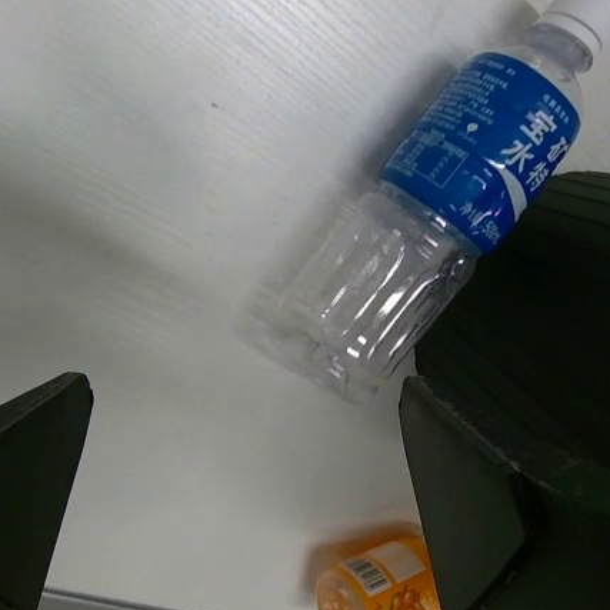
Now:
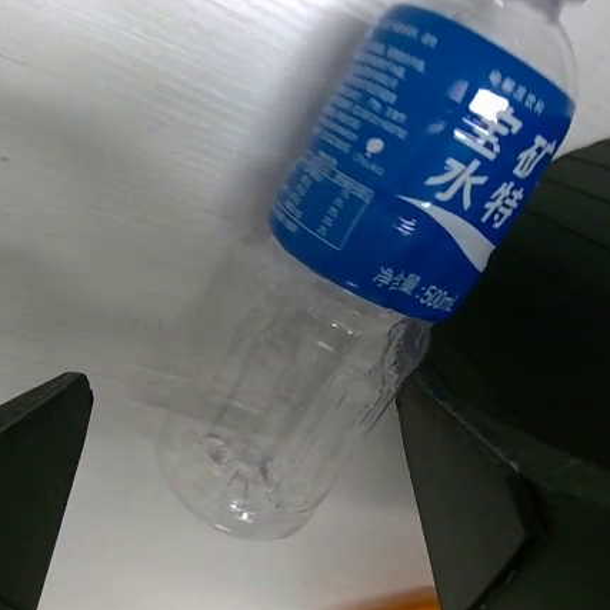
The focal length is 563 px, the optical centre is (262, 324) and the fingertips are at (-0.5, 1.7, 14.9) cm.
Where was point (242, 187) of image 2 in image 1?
[354, 156]
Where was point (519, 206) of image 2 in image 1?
[544, 181]
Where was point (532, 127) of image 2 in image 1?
[560, 130]
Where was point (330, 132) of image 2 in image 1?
[440, 118]
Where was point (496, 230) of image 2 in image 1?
[531, 193]
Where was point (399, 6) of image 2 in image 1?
[486, 53]
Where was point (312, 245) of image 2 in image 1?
[422, 184]
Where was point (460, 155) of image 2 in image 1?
[522, 138]
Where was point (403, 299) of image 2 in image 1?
[472, 227]
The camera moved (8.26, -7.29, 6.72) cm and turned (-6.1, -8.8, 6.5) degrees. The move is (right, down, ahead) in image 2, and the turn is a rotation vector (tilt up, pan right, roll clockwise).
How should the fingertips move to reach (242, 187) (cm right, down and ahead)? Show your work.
In image 1: (354, 156)
Lens distortion: small
Without the rotation = (354, 156) rotated by (6.1, 8.8, -6.5) degrees = (426, 65)
Shift in x = 426 − 242 = 184 px
Pixels from centre = 426 − 262 = 164 px
Depth = (focal length × move right − pixels from centre × move ahead) ÷ shift = (563 × 8.26 − 164 × 6.72) ÷ 184 = (4650.38 − 1102.08) ÷ 184 = 3548.3 ÷ 184 = 19.3 cm
Right of the camera = (x − centre x) × depth ÷ focal length = (242 − 262) × 19.3 ÷ 563 = -0.7 cm
Down from the camera = (y − centre y) × depth ÷ focal length = (187 − 324) × 19.3 ÷ 563 = -4.7 cm
From the fingertips = (right, down, depth) − fingertips = (-0.7, -4.7, 19.3) − (-0.5, 1.7, 14.9) = (-0.2, -6.4, 4.4) cm
Is that point where the fingertips would close? no
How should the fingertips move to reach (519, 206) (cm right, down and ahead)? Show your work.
In image 1: (544, 181)
Lens distortion: small
Without the rotation = (544, 181) rotated by (6.1, 8.8, -6.5) degrees = (651, 56)
Shift in y = 56 − 206 = -150 px
Pixels from centre = 56 − 324 = -268 px
Depth = (focal length × move down − pixels from centre × move ahead) ÷ shift = (563 × (-7.29) − (-268) × 6.72) ÷ (-150) = (-4104.27 − (-1800.96)) ÷ (-150) = -2303.31 ÷ (-150) = 15.4 cm
Right of the camera = (x − centre x) × depth ÷ focal length = (519 − 262) × 15.4 ÷ 563 = 7.0 cm
Down from the camera = (y − centre y) × depth ÷ focal length = (206 − 324) × 15.4 ÷ 563 = -3.2 cm
From the fingertips = (right, down, depth) − fingertips = (7.0, -3.2, 15.4) − (-0.5, 1.7, 14.9) = (7.5, -4.9, 0.5) cm
Is that point where the fingertips would close? no
